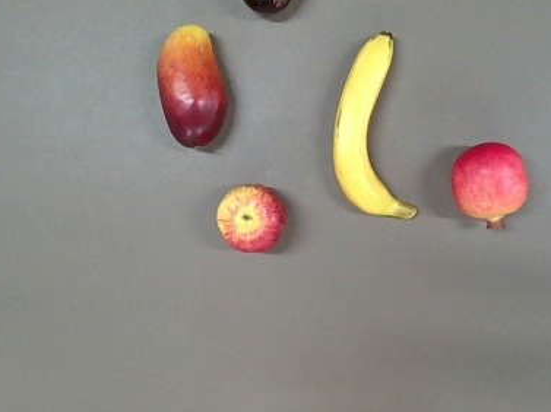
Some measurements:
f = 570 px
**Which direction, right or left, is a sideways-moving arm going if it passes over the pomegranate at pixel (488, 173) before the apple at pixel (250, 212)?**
left

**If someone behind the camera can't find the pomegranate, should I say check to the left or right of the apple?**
right

